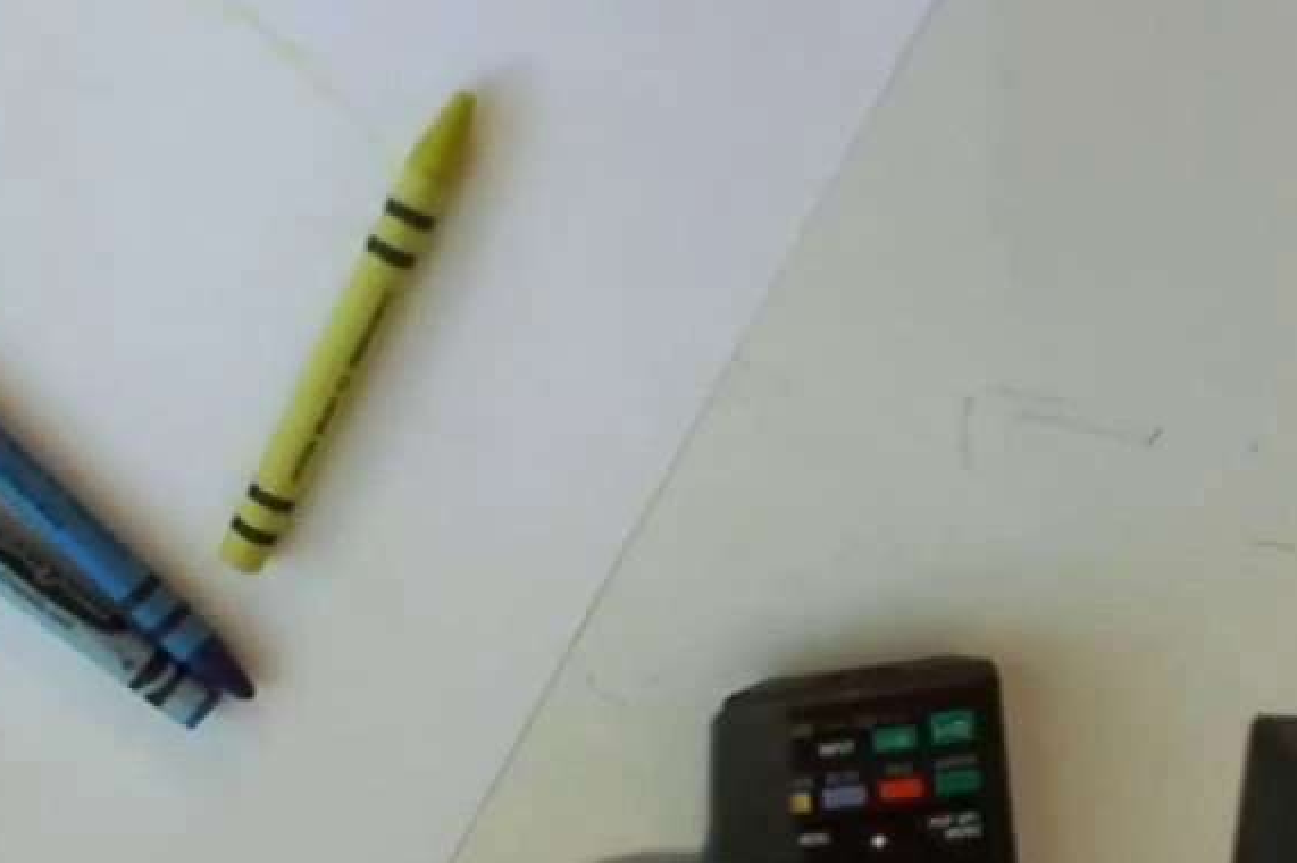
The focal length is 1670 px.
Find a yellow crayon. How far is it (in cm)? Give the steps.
Location: (346, 337)
Opposite edges: (242, 571), (473, 92)
Size in the image = √((473 − 242)² + (571 − 92)²) = 532 px
Real size ≈ 8.5 cm
Depth = focal length × real size ÷ size in the image = 1670 × 8.5 ÷ 532 = 26.7 cm
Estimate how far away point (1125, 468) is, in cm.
27.4
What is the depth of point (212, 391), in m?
0.269
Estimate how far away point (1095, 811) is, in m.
0.300
